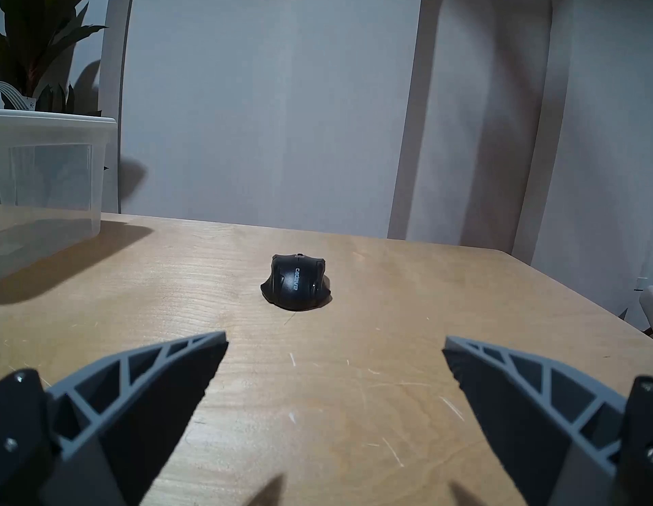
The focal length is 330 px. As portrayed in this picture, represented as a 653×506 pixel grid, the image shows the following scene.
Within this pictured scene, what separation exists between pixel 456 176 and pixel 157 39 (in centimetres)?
159.9

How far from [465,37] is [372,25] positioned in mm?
568

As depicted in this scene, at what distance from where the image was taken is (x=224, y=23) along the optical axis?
4.499 feet

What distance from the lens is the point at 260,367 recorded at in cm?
23.7

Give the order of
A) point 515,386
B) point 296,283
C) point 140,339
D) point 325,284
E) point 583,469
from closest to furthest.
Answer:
1. point 583,469
2. point 515,386
3. point 140,339
4. point 296,283
5. point 325,284

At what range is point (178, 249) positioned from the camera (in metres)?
0.46

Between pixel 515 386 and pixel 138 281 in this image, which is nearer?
pixel 515 386

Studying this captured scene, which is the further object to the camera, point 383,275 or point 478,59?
point 478,59

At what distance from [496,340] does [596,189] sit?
71.58 inches

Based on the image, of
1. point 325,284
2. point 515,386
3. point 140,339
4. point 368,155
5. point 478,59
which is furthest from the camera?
point 478,59

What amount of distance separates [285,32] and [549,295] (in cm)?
152.4

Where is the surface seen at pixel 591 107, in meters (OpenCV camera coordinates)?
(1.342, -0.730, 1.427)

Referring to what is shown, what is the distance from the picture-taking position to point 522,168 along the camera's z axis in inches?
66.65

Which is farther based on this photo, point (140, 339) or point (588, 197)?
point (588, 197)

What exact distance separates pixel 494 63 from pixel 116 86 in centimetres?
182.8

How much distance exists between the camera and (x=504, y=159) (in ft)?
5.48

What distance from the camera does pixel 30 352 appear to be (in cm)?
20.8

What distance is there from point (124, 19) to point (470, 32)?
5.416 ft

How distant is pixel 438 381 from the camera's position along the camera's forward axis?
0.24 m

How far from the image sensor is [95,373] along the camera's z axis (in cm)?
6.9

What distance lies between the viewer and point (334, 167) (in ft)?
4.64

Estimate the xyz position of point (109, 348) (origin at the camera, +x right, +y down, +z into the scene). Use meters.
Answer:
(-0.160, 0.071, 0.232)

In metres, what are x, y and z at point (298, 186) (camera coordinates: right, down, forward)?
(-0.121, -0.288, 1.426)
